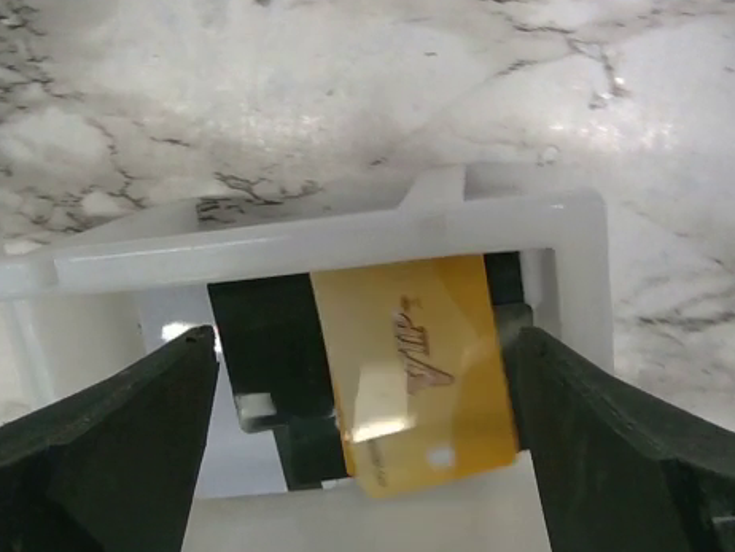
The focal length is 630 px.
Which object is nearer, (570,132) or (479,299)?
(479,299)

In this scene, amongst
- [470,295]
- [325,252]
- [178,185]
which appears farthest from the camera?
[178,185]

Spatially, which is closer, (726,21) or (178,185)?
(726,21)

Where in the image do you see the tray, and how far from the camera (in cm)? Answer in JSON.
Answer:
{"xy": [306, 233], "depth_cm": 13.1}

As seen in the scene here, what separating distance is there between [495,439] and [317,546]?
71 millimetres

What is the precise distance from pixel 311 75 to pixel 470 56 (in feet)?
0.168

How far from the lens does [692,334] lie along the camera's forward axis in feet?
0.669

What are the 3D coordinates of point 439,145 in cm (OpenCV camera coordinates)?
(2.4, -4.2, 20.1)

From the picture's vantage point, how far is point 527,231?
12.7 centimetres

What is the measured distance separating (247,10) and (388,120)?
0.057 metres

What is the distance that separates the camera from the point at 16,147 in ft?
0.736

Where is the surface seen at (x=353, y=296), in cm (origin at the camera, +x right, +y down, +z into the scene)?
(-0.4, 0.6, 16.9)

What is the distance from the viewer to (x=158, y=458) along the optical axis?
11.5cm

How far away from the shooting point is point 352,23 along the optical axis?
19.5cm

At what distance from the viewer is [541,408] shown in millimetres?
127

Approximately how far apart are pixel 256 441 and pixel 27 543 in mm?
150

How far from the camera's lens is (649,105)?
187 mm

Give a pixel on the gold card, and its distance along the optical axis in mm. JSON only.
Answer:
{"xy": [417, 360], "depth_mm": 171}

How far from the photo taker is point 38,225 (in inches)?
9.10
